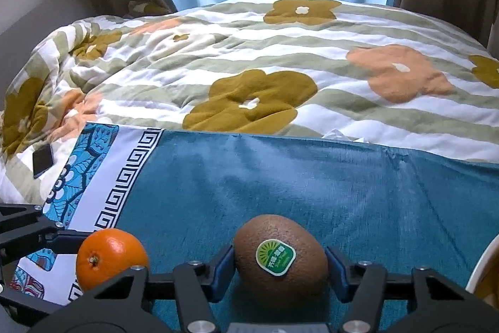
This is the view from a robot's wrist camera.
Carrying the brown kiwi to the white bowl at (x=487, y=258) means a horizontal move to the right in the frame.
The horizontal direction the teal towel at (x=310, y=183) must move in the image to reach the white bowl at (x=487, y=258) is right.
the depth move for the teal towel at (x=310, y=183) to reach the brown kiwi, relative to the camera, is closer
